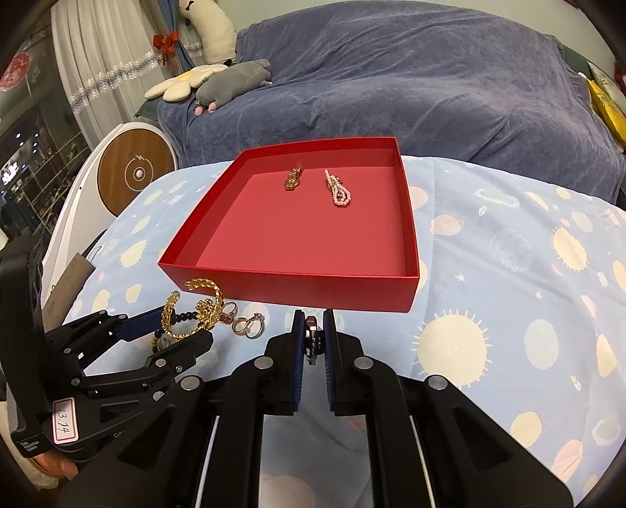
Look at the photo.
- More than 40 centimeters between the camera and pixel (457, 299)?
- No
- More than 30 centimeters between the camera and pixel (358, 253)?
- No
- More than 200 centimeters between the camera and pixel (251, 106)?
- No
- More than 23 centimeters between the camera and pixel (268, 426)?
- No
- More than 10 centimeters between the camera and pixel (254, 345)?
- Yes
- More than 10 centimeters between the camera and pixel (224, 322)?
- Yes
